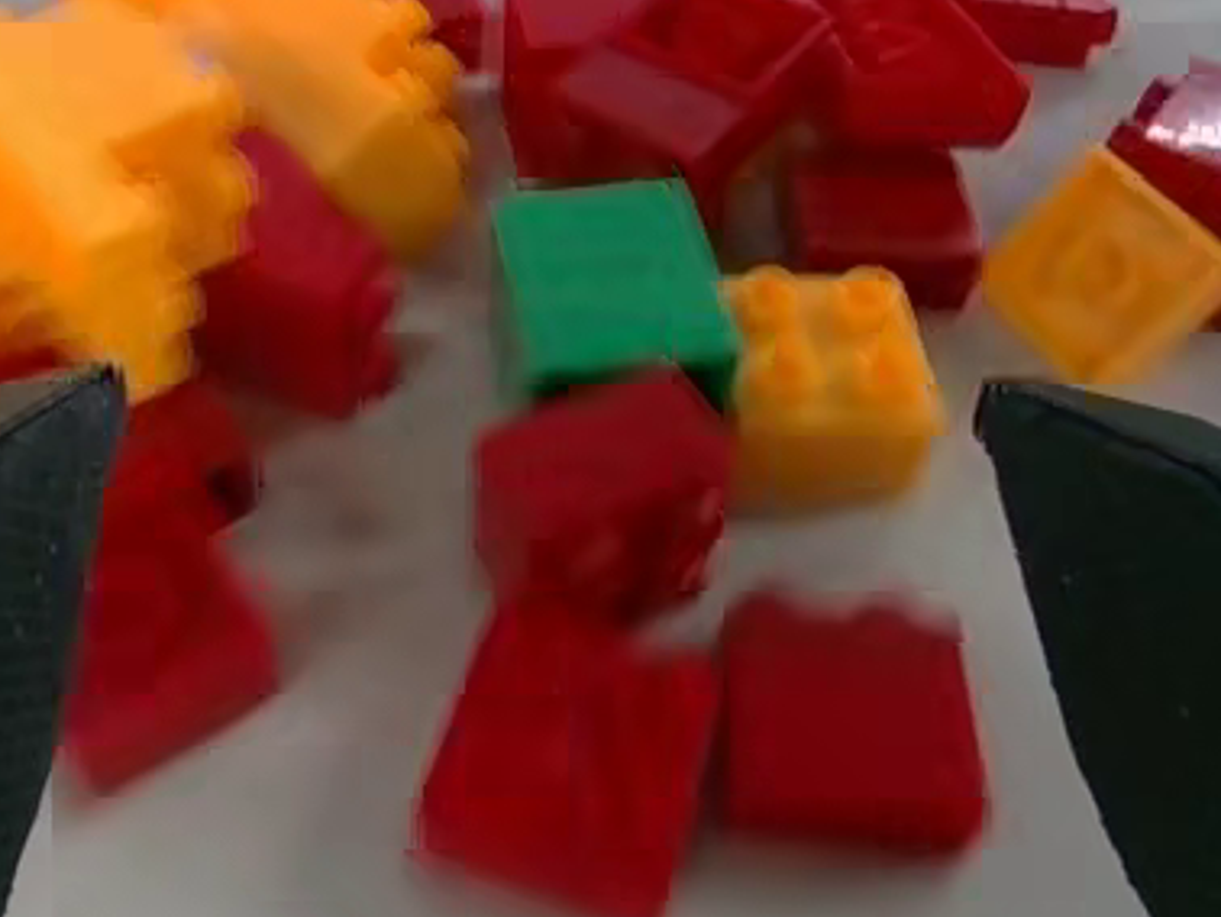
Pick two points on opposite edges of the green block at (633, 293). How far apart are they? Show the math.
Real size ≈ 3.5 cm
Endpoints: (495, 293), (725, 293)
Size in the image = 725 - 495 = 230 px
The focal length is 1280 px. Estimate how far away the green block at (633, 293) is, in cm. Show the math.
Depth = focal length * real size / size in the image = 1280 * 3.5 / 230 = 19.5 cm
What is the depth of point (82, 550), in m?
0.093
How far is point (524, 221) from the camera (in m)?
0.205
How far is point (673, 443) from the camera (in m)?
0.171
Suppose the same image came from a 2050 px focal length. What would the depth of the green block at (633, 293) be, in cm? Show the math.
Depth = focal length * real size / size in the image = 2050 * 3.5 / 230 = 31.2 cm
